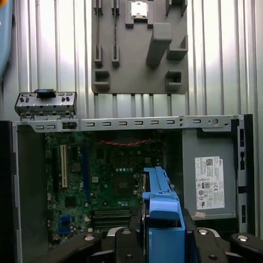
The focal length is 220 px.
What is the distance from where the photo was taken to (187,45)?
429mm

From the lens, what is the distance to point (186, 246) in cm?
11.5

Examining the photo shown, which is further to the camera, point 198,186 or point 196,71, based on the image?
point 196,71

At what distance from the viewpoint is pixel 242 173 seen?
11.93 inches

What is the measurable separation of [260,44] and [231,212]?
38.7cm

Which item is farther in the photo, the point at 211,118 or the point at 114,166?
the point at 114,166

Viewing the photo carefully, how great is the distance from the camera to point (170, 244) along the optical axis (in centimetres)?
11.6

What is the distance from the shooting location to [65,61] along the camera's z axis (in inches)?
18.60

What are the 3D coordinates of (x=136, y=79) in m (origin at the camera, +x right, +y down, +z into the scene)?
(0.012, -0.112, 0.466)

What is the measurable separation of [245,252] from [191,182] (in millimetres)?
223

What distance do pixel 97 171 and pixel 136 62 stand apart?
24.5 cm

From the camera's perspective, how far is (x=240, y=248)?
0.096 metres

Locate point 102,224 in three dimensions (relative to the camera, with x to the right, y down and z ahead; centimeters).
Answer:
(-5.9, 19.2, 44.8)

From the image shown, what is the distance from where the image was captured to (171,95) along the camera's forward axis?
1.544ft

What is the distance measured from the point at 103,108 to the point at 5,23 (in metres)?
0.249

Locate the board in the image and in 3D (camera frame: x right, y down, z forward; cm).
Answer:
(107, 181), at (-4.9, 10.4, 45.3)

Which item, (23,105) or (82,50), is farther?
(82,50)

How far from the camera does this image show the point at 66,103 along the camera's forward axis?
0.339 m
